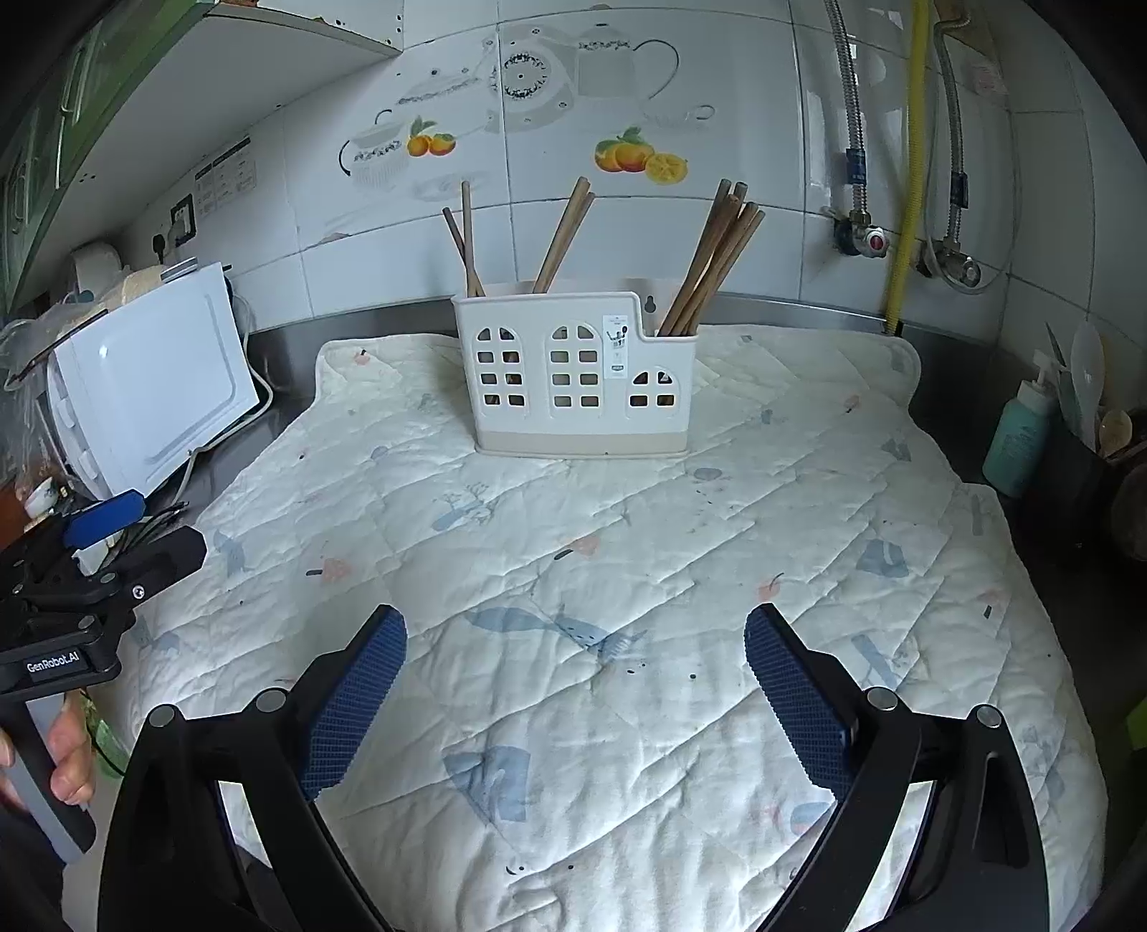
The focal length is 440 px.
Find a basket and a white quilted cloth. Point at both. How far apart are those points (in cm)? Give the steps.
Basket: pixel (567, 370), depth ≈ 33.6 cm
White quilted cloth: pixel (575, 752), depth ≈ 17.7 cm
Difference in the image plane ≈ 21.3 cm
Depth difference = 33.6 - 17.7 = 15.9 cm
Total distance = √(difference in the image plane² + depth difference²) = √(21.3² + 15.9²) = 26.6 cm
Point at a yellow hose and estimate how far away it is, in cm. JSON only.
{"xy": [890, 315], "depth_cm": 38.9}
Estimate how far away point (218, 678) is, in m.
0.196
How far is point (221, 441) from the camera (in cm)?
49.7
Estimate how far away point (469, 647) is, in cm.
22.8
